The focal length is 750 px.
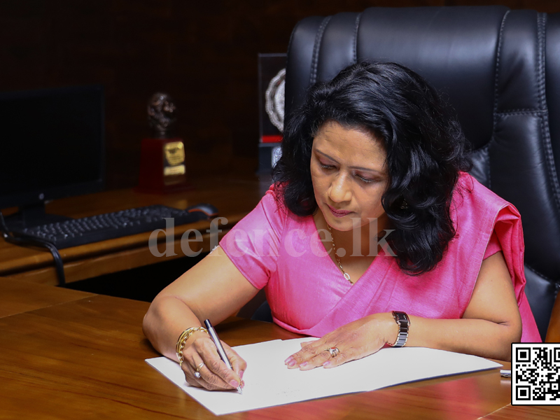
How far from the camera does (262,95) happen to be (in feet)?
9.60

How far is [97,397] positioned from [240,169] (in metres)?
2.86

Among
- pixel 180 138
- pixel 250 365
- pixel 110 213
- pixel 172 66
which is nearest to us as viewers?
pixel 250 365

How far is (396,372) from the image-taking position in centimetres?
111

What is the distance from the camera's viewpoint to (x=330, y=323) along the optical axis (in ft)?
4.41

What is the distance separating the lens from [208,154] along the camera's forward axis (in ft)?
12.9

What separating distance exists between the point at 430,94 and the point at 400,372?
516mm

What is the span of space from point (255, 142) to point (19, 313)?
247 centimetres

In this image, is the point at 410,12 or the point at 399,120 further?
the point at 410,12

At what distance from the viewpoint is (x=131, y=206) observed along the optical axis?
2.50m

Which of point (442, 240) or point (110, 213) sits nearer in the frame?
point (442, 240)

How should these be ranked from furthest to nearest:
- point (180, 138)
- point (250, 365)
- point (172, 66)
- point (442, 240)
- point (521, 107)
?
point (172, 66) → point (180, 138) → point (521, 107) → point (442, 240) → point (250, 365)

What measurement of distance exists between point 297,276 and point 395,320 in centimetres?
25

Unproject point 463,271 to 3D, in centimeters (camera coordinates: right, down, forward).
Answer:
(33, 11, 136)

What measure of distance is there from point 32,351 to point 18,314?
20 cm

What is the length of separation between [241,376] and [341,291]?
0.35 meters

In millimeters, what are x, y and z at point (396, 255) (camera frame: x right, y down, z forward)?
(214, 83, 1379)

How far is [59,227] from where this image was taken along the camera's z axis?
2.12m

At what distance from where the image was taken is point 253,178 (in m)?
3.00

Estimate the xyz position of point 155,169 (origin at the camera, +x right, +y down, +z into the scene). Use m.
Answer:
(-0.45, -0.15, 2.70)

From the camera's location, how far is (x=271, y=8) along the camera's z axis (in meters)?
3.52

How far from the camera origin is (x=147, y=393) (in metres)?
1.05

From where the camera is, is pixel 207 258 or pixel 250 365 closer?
pixel 250 365
